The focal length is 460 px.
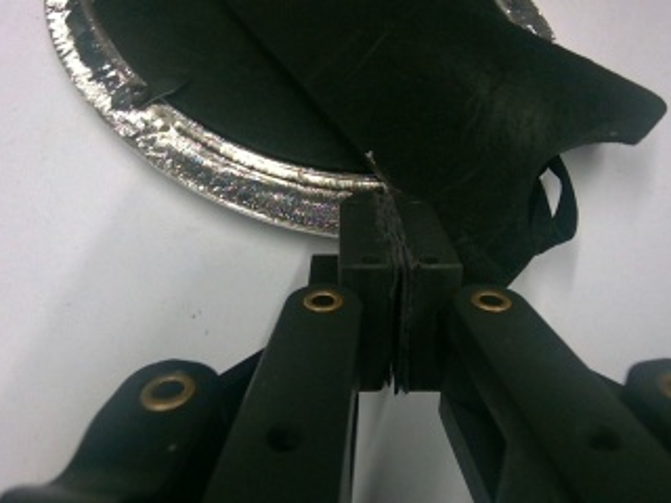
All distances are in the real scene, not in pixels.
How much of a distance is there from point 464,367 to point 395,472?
39mm

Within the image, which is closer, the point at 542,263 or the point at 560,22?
the point at 542,263

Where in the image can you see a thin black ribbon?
(560, 204)

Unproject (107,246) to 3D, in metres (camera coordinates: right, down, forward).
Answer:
(-0.057, -0.001, 0.116)

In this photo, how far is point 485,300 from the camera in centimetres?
7.1

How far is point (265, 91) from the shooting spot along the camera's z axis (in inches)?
4.66

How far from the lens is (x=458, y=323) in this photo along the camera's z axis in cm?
6.8

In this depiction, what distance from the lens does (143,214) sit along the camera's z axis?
11.9 centimetres

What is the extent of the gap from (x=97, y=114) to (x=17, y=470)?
3.65 inches

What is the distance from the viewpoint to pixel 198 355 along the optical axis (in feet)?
0.343

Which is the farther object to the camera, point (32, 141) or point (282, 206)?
point (32, 141)

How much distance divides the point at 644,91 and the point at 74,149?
0.148m

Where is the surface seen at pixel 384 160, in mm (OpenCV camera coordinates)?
(11, -21, 102)

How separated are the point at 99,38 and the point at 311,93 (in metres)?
0.064

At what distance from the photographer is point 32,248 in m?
0.117

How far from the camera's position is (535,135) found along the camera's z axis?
0.101 metres

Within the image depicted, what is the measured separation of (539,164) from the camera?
9.8 centimetres
